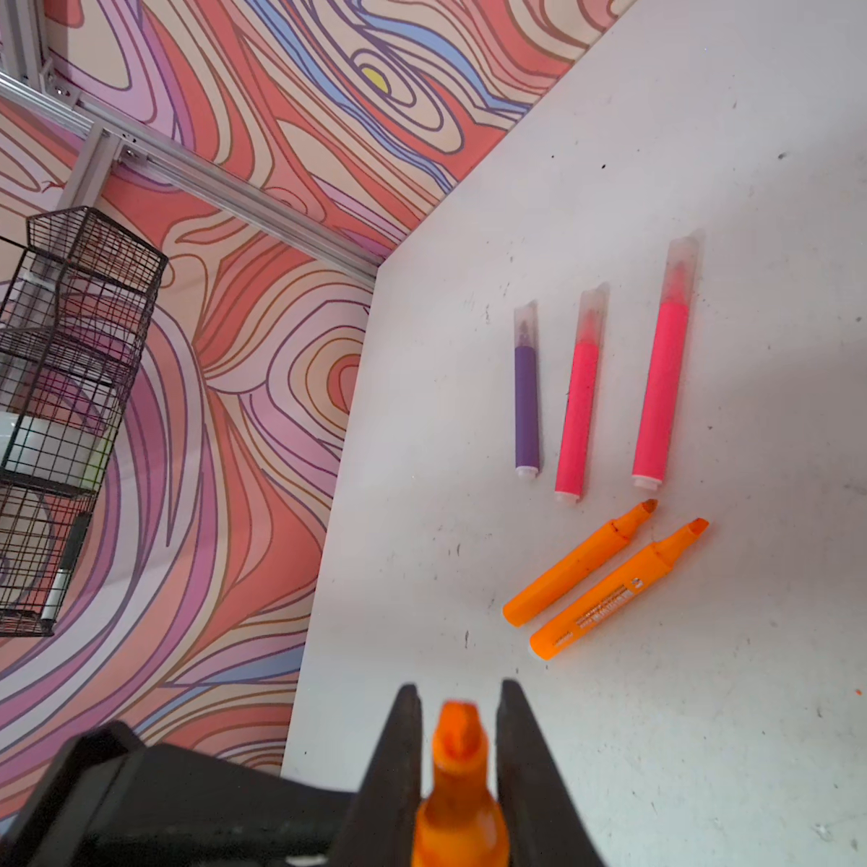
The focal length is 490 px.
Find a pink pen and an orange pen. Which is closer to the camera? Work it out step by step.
Pink pen: pixel (680, 275), depth ≈ 27.3 cm
Orange pen: pixel (646, 567), depth ≈ 23.7 cm
Compare the depths: 23.7 < 27.3
Closer to the camera: orange pen
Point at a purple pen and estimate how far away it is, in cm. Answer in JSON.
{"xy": [526, 314], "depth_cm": 39.7}
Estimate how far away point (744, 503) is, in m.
0.219
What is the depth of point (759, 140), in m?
0.262
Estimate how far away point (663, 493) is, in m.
0.253
